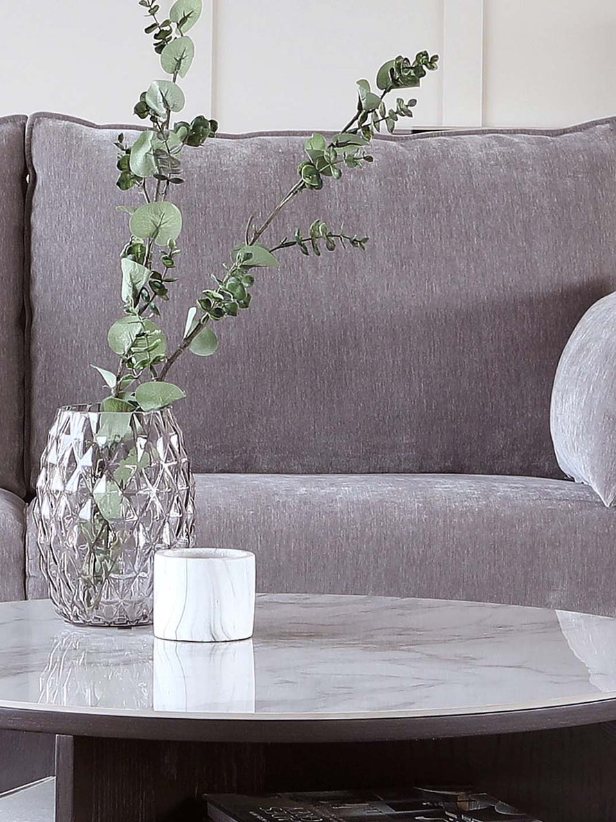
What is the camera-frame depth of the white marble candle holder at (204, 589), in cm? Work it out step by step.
Opposite edges: (153, 595), (255, 595)
True size across the line of sight ≈ 9.4 cm
Size in the image = 255 - 153 = 102 px
Focal length ≈ 3910 px
Distance from the camera = focal length * true size / size in the image = 3910 * 9.4 / 102 = 360.3 cm
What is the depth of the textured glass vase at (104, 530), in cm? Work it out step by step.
Opposite edges: (97, 406), (97, 627)
True size across the line of sight ≈ 21.0 cm
Size in the image = 627 - 406 = 221 px
Distance from the camera = focal length * true size / size in the image = 3910 * 21.0 / 221 = 371.5 cm
